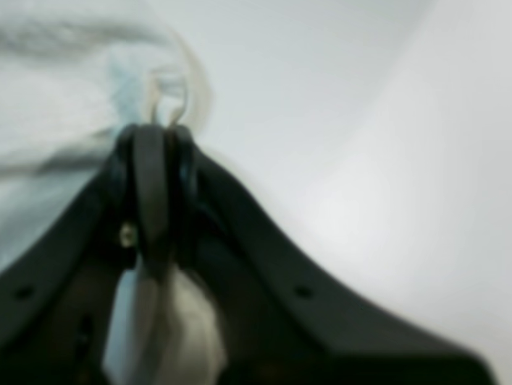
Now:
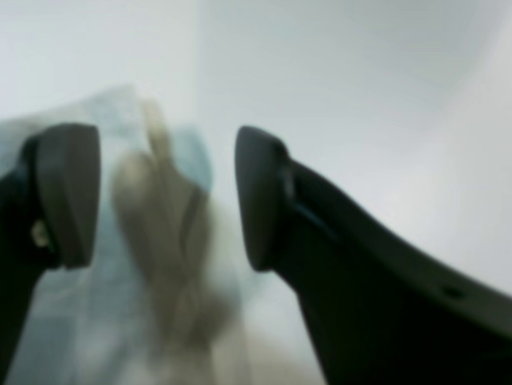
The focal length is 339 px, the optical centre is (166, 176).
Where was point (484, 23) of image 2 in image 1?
[401, 22]
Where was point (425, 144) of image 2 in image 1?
[359, 147]
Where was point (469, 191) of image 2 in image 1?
[409, 194]
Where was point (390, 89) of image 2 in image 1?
[317, 91]
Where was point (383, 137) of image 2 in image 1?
[316, 142]
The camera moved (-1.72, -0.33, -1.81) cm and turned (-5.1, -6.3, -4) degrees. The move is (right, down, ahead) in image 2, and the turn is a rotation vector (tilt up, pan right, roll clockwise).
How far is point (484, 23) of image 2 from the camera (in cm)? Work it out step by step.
Match in image 1: (401, 22)
Lens distortion: too large to triangulate
Depth by eye ~ 13.5 cm
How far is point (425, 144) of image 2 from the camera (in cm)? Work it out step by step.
Match in image 1: (359, 147)
Lens distortion: small
Corrected for the turn = (359, 147) rotated by (5.1, 6.3, 4) degrees = (417, 129)
Disparity in y = 129 - 144 = -15 px
Pixels from centre = 129 - 176 = -47 px
Depth = (focal length * move down - pixels from centre * move ahead) / disparity = (339 * (-0.33) - (-47) * (-1.81)) / (-15) = (-111.87 - 85.07) / (-15) = -196.94 / (-15) = 13.1 cm
